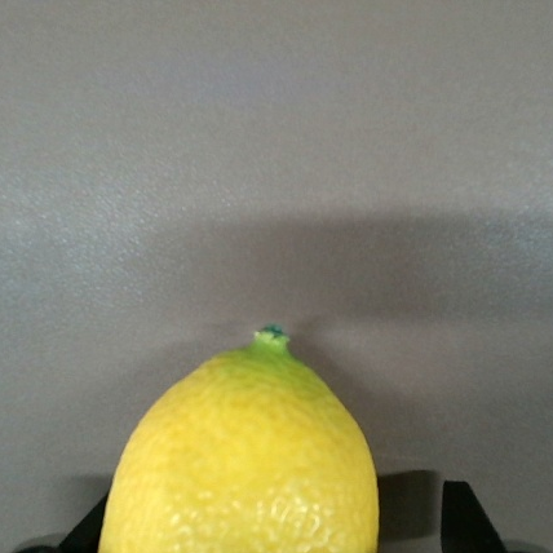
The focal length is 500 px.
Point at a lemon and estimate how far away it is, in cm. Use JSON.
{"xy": [240, 513], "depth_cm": 9.2}
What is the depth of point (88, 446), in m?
0.142
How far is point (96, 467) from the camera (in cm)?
14.3
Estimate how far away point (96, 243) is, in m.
0.136
